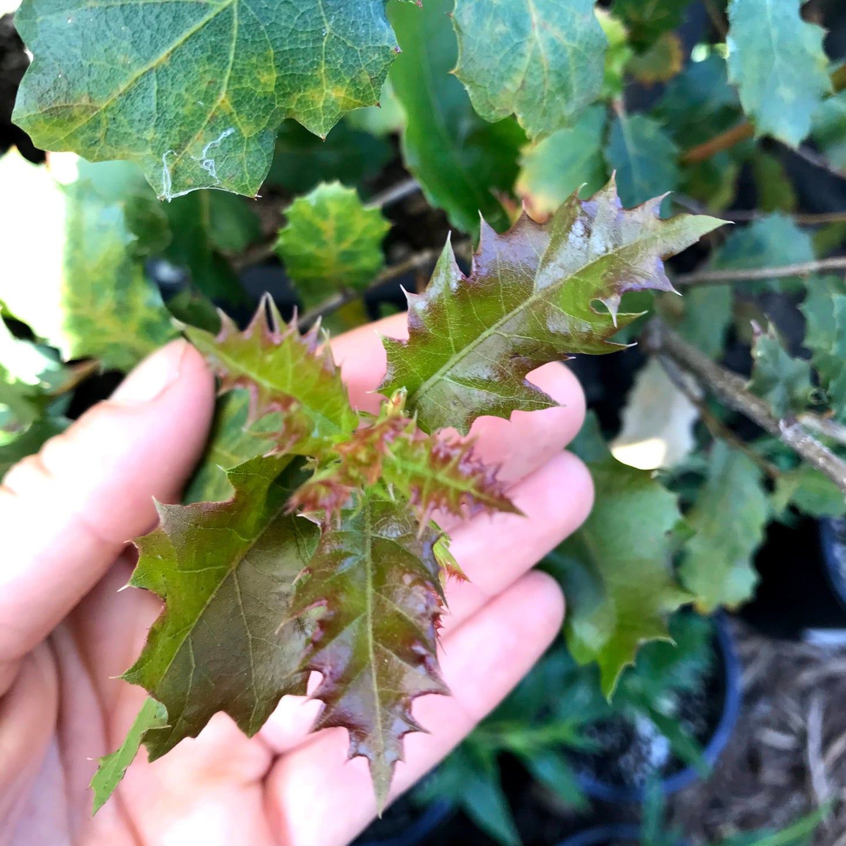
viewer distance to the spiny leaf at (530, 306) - 19.6 cm
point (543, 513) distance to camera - 27.3 cm
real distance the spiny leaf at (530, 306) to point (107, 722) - 16.2 cm
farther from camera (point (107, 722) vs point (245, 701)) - point (107, 722)
